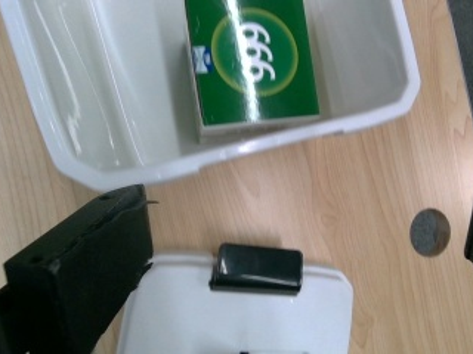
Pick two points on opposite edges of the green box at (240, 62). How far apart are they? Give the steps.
Real size: about 7.2 cm
Opposite edges: (195, 68), (309, 53)
Size in the image = sqrt((309 - 195)^2 + (68 - 53)^2) = 115 px
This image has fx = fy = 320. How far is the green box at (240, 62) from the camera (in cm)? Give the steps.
Depth = focal length * real size / size in the image = 320 * 7.2 / 115 = 20.0 cm
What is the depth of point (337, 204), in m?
0.294
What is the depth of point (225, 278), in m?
0.230
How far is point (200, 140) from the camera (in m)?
0.251
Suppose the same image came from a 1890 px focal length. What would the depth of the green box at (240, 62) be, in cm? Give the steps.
Depth = focal length * real size / size in the image = 1890 * 7.2 / 115 = 118.3 cm
